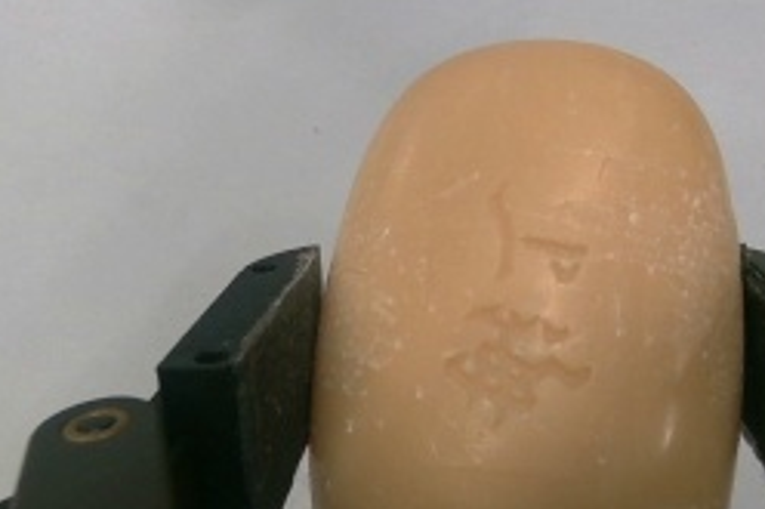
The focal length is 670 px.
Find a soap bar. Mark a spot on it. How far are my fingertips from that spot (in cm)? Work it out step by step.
Where the fingertips would meet: pixel (508, 282), depth ≈ 10.8 cm
Soap bar: pixel (529, 359), depth ≈ 7.9 cm
Forward = object depth - fingertip depth = 7.9 - 10.8 = -2.9 cm
Right of the fingertips ≈ 0.1 cm
Down from the fingertips ≈ 1.0 cm
Total distance = √(forward² + right² + down²) = √((-2.9)² + 0.1² + 1.0²) = 3.1 cm
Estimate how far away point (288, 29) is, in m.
0.200
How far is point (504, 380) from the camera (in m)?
0.079
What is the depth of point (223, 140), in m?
0.193
